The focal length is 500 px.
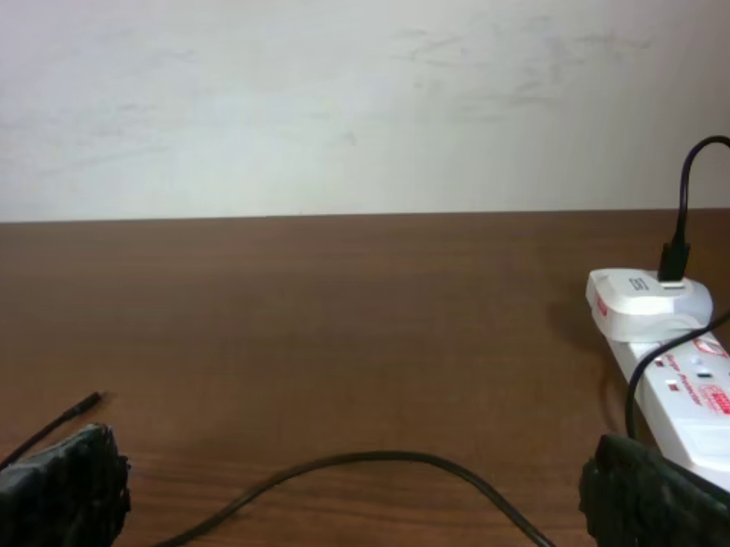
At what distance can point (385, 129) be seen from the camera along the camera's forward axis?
22.91 inches

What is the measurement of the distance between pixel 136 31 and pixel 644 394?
609 millimetres

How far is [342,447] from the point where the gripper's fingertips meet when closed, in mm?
228

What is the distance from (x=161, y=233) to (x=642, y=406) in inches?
21.53

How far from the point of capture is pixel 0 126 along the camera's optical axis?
0.62 m

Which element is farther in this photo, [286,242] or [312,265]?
[286,242]

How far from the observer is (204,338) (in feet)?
1.38

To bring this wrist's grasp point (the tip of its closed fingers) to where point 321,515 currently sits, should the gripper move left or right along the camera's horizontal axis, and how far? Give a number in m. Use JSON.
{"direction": "left", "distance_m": 0.022}

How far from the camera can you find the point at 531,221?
0.59 metres

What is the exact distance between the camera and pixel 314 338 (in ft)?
1.35

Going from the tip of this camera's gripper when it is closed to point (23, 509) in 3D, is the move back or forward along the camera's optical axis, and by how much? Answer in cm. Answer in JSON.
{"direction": "back", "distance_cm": 2.7}

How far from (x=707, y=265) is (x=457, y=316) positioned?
0.26 metres

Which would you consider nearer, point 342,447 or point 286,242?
point 342,447

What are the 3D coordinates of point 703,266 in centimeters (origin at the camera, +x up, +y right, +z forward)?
(0.7, 32.6, 47.5)

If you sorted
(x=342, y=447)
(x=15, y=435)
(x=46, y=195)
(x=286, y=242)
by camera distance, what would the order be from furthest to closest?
(x=46, y=195) → (x=286, y=242) → (x=15, y=435) → (x=342, y=447)

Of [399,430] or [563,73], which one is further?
[563,73]

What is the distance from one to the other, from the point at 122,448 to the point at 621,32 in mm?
593

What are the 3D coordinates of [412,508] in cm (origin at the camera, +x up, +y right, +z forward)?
(-12.9, 2.6, 27.1)

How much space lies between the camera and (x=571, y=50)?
1.720 ft

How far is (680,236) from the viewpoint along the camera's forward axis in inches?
13.58

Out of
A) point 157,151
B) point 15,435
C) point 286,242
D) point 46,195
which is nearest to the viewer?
point 15,435

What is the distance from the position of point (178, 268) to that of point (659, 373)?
0.46 metres

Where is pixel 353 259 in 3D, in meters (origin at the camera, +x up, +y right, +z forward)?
(0.016, -0.012, 0.532)

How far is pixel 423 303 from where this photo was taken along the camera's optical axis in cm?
44.9

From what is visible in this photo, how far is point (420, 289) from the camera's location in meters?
0.47

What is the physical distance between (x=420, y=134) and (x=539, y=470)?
40.7 cm

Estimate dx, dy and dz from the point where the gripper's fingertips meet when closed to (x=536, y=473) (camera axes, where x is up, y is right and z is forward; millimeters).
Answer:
(-81, 100, 191)
